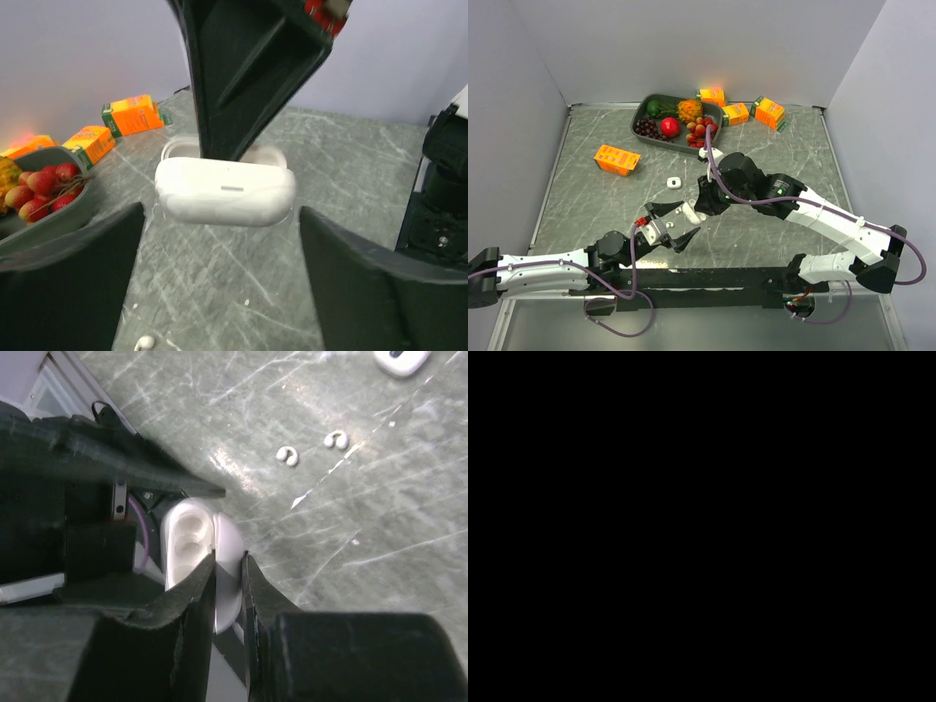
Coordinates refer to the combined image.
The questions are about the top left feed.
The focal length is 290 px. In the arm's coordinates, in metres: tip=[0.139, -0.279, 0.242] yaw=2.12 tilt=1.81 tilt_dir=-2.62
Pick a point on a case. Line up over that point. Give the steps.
Case: pixel (226, 191)
Where the gripper would land: (221, 211)
Error right in the image: about 0.007 m
Error up in the image: about -0.012 m, after correcting for the viewing angle (in raw pixels, the point is above the landing spot)
Image right, in the arm's axes = (cos(yaw), sin(yaw)) = (cos(2.12), sin(2.12)) = (-0.522, 0.853)
Image up, in the arm's axes = (-sin(yaw), cos(yaw)) = (-0.853, -0.522)
Move = error right * image right + error up * image up = 0.007 * (-0.522, 0.853) + (-0.012) * (-0.853, -0.522) = (0.007, 0.012) m
Goal = tip + move = (0.139, -0.279) + (0.007, 0.012) = (0.146, -0.267) m
Length of the move = sqrt(0.007^2 + 0.012^2) = 0.014 m
Lined up already (within 0.02 m)? 0.014 < 0.02, so yes
